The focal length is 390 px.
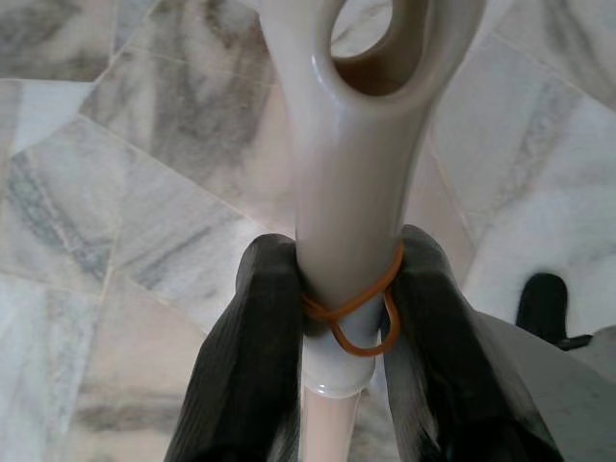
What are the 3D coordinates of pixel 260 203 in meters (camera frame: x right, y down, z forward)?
(-0.088, -0.043, 0.666)

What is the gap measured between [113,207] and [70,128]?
0.166m

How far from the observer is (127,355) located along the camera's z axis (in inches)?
27.93

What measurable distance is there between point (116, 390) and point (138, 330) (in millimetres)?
119

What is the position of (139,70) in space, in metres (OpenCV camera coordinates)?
(-0.309, -0.282, 0.697)

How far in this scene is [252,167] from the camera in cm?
66.8

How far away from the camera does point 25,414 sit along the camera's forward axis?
73.7 cm

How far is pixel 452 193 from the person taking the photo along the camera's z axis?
2.109 ft

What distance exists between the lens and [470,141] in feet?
2.104

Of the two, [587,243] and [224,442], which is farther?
[587,243]

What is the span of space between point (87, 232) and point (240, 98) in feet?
1.217

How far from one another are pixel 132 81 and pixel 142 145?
114 millimetres

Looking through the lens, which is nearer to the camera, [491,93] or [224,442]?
[224,442]

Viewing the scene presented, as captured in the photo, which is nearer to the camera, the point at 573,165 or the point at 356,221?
the point at 356,221

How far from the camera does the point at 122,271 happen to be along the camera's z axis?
2.342 ft

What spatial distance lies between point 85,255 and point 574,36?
92.2cm

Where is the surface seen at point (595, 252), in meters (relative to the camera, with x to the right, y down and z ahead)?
(0.445, 0.037, 0.617)

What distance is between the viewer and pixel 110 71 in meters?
0.705

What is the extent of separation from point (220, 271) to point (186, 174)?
180 millimetres

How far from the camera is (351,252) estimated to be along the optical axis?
0.070 m

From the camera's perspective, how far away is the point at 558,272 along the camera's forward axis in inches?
24.53
